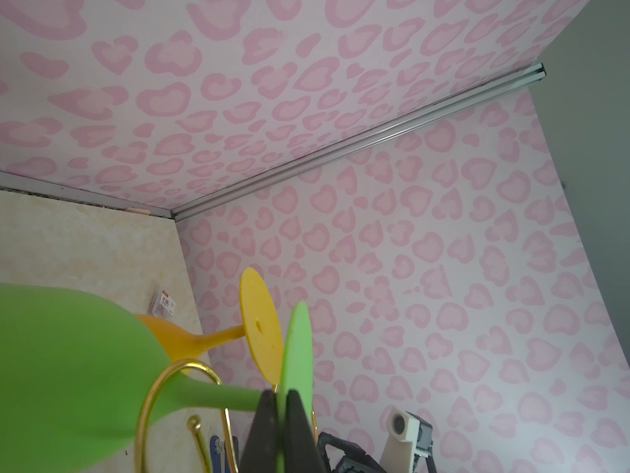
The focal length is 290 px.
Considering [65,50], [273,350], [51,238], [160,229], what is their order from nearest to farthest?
1. [273,350]
2. [65,50]
3. [51,238]
4. [160,229]

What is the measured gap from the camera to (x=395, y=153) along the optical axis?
0.778 metres

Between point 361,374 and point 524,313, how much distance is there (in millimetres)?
407

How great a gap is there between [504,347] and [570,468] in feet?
0.898

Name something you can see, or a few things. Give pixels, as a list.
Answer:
- gold curl (158, 384)

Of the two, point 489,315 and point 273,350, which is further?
point 489,315

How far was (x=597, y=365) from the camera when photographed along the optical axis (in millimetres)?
743

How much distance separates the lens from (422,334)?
769 mm

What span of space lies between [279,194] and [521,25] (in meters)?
0.568

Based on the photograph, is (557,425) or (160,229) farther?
(557,425)

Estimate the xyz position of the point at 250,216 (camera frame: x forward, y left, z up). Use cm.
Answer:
(80.4, 18.6, 5.3)

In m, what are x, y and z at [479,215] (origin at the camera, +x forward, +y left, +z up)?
(0.766, -0.393, 0.047)

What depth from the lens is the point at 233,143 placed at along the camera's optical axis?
22.14 inches

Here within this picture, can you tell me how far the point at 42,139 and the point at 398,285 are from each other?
75.4 centimetres

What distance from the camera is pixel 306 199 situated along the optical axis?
2.604 feet

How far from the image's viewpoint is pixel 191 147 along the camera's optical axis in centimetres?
51.4

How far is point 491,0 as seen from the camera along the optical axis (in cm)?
47.4

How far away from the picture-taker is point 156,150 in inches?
18.76
